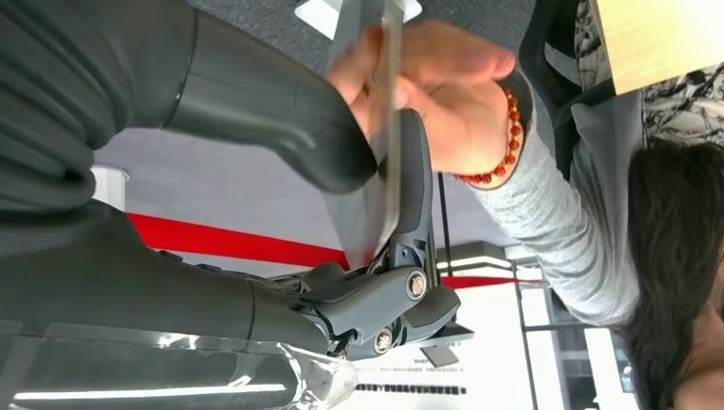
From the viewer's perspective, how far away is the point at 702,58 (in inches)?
17.49

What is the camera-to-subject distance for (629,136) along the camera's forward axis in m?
0.590

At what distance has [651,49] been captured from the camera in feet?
1.357

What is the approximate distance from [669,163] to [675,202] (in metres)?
0.059

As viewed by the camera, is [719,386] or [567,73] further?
[567,73]

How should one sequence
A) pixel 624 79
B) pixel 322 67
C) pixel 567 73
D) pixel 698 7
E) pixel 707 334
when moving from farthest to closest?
pixel 322 67, pixel 567 73, pixel 707 334, pixel 624 79, pixel 698 7

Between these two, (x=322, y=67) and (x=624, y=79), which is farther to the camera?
(x=322, y=67)

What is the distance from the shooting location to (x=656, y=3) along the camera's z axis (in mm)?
350

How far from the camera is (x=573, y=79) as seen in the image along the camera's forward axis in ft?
2.633

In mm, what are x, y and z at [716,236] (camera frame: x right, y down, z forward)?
(503, 45, 555)

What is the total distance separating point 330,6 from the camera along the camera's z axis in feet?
4.379

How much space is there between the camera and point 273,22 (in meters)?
1.428

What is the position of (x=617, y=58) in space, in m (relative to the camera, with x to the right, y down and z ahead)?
(0.275, -0.158, 0.425)

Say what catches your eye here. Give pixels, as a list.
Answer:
- thin ID card (382, 150)

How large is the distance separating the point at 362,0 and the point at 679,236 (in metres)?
1.013

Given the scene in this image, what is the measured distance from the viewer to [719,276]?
59.1 cm

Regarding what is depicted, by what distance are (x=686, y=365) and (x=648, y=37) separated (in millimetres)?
489

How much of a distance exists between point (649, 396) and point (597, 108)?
17.96 inches
